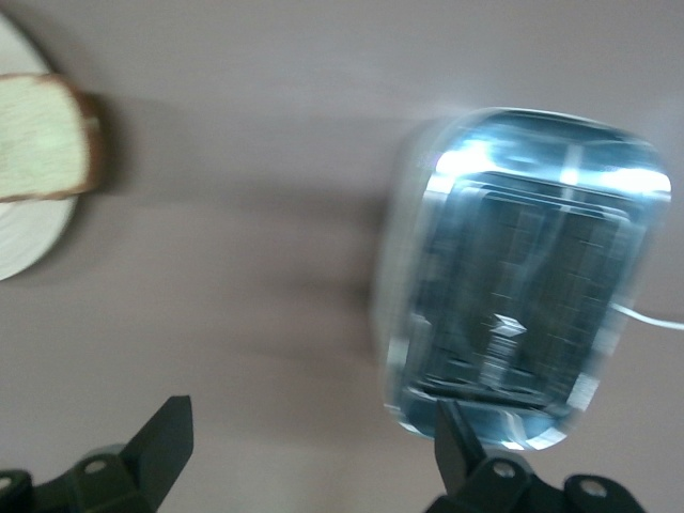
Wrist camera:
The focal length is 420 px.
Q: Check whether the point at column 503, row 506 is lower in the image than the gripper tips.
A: yes
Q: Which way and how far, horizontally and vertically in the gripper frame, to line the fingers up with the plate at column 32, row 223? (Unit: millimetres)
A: 316 to the left; 64 up
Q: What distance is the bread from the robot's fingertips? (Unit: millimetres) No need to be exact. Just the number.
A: 376
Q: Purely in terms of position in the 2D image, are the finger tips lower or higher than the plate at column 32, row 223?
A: lower
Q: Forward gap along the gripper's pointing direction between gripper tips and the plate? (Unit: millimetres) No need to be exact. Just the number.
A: 280
